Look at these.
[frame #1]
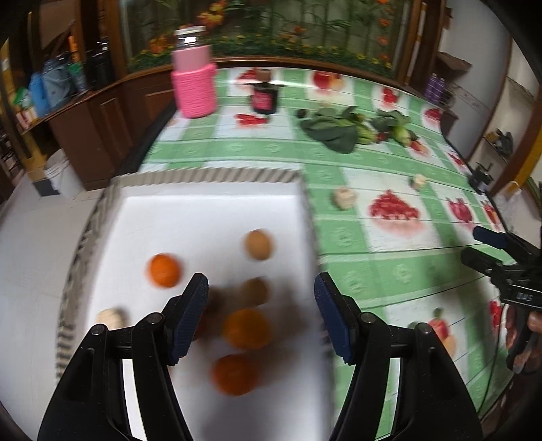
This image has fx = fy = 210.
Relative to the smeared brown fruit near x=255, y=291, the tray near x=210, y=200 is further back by 0.079 m.
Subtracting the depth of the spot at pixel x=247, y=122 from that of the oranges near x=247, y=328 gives -0.221 m.
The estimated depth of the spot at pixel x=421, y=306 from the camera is 0.164 m.
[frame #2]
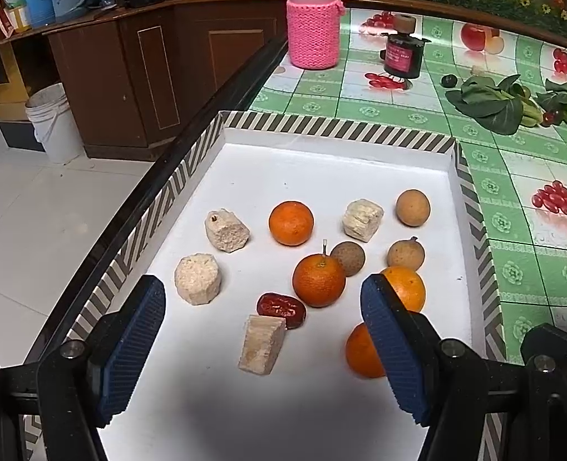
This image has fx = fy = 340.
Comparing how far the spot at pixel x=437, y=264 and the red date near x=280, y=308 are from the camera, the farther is the spot at pixel x=437, y=264.
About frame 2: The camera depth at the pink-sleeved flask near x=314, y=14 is 0.393 m.
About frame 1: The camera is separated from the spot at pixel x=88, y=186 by 1.222 m.
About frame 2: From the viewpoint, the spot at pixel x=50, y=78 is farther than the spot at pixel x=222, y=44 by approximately 0.271 m.
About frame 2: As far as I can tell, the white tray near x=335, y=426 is 0.159 m from the camera.
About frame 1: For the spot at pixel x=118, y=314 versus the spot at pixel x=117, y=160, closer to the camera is the spot at pixel x=118, y=314.
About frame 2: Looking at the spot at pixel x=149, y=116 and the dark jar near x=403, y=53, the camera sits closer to the dark jar near x=403, y=53.
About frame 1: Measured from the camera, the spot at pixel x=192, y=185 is 0.225 m away.
